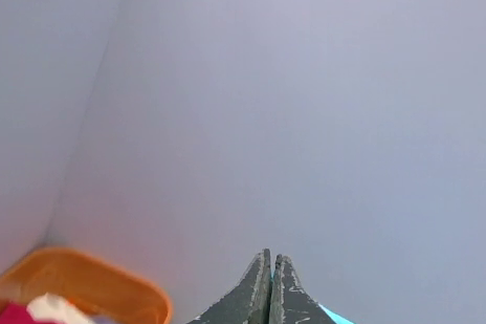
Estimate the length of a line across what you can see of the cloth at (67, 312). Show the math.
True size ≈ 11.2 cm
Opposite edges: (29, 303), (92, 319)
Size in the image = √((92 − 29)² + (319 − 303)²) = 65 px
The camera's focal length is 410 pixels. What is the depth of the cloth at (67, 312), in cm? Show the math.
Depth = focal length × true size ÷ size in the image = 410 × 11.2 ÷ 65 = 70.6 cm
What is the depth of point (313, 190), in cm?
72.8
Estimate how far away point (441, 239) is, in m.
0.756
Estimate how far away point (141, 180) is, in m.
0.729
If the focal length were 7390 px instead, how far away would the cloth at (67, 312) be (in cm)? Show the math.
Depth = focal length × true size ÷ size in the image = 7390 × 11.2 ÷ 65 = 1273.4 cm
